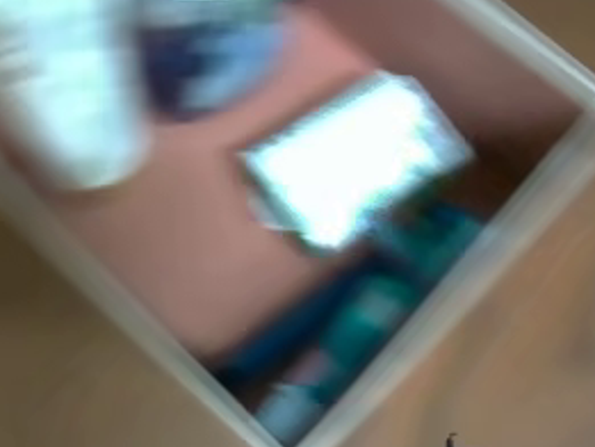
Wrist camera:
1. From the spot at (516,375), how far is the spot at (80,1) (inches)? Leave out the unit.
10.0
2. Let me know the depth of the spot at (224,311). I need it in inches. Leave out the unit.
13.8
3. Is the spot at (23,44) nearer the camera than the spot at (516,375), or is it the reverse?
spot at (23,44)
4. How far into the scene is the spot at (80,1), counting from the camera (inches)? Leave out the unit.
9.4
